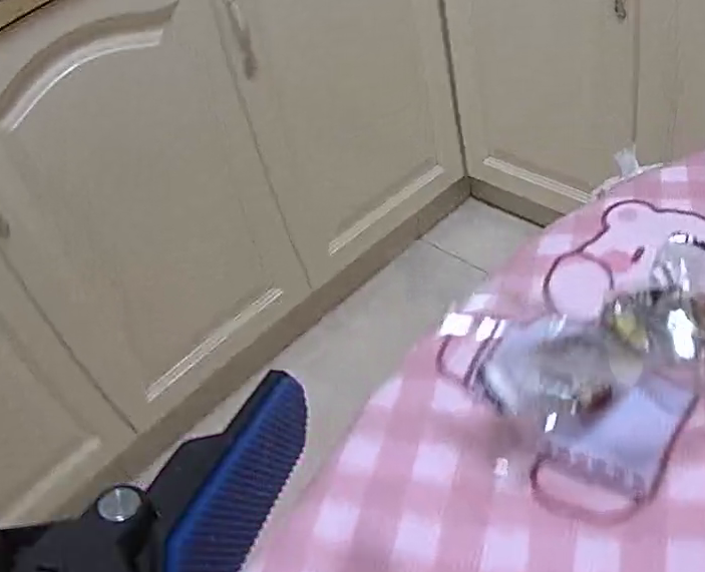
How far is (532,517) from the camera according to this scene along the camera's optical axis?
0.156 metres

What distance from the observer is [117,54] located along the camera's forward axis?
743mm

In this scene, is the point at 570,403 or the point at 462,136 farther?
the point at 462,136

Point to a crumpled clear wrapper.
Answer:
(602, 338)

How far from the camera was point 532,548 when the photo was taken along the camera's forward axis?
0.491 feet

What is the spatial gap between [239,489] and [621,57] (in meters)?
0.912

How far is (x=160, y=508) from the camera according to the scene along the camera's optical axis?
0.281ft

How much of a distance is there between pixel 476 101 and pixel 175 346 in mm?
716

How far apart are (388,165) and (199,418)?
0.593 m

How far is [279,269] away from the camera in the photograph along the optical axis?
1096 mm

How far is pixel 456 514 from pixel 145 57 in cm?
77.2

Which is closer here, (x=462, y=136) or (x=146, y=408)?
(x=146, y=408)

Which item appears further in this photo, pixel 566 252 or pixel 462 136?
pixel 462 136

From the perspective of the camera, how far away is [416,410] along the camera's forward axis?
192mm

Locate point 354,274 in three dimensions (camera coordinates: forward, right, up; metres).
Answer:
(1.220, 0.004, 0.021)

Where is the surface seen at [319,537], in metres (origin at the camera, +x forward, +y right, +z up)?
(0.169, -0.013, -0.072)

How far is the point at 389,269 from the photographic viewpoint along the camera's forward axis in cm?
127.0

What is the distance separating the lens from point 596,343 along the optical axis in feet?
0.619
